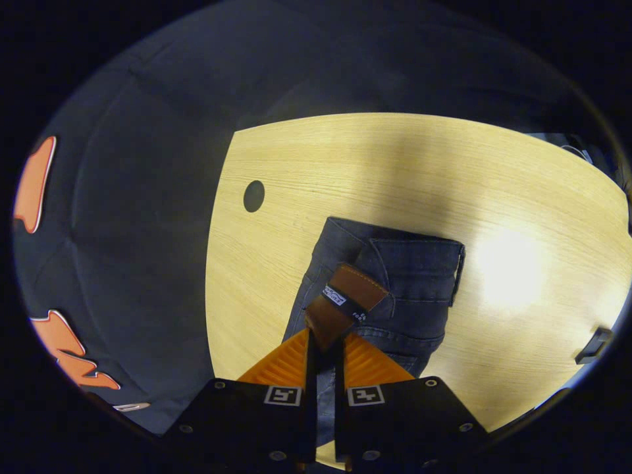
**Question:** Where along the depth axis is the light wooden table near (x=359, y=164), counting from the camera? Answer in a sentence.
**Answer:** Along the camera's viewing axis, the light wooden table near (x=359, y=164) is 21 cm out.

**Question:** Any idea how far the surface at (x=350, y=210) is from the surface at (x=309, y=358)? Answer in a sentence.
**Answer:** Measured point to point, the surface at (x=350, y=210) and the surface at (x=309, y=358) are 16 cm apart.

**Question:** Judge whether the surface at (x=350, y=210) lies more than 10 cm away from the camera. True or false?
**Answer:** true

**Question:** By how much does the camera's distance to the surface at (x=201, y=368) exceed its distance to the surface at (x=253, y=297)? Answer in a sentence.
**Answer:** Behind the surface at (x=253, y=297), at a greater camera distance, sits the surface at (x=201, y=368), by 18 cm.

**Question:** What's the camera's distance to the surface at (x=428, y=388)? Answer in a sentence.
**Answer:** In this image, the depth of the surface at (x=428, y=388) is roughly 5 cm.

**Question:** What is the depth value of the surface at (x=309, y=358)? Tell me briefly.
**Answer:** The depth of the surface at (x=309, y=358) is 9 cm.

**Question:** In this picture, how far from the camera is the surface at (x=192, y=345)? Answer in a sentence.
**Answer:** The photo places the surface at (x=192, y=345) at a depth of 44 cm.

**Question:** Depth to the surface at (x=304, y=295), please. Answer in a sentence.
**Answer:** Relative to the camera, the surface at (x=304, y=295) sits at a depth of 24 cm.

